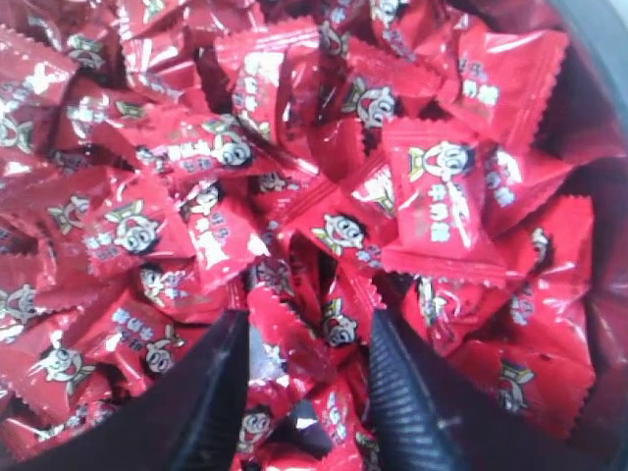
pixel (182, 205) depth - 14.2 cm
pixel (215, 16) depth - 12.9 cm
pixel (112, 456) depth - 6.1 cm
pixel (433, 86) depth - 12.7 cm
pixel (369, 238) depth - 12.5 cm
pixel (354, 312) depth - 14.3 cm
